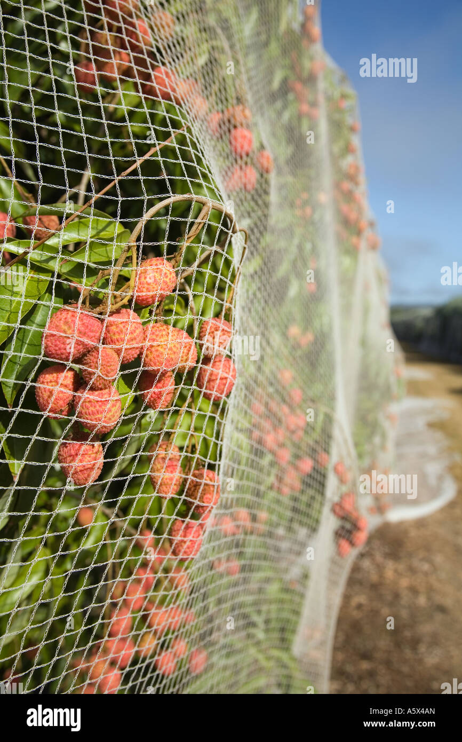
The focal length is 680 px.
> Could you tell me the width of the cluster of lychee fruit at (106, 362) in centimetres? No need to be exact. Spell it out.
eleven centimetres
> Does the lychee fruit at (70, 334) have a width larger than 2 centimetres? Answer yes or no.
yes
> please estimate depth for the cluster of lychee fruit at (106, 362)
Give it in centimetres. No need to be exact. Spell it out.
thirty-eight centimetres
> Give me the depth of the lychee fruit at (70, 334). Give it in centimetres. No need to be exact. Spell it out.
thirty-seven centimetres
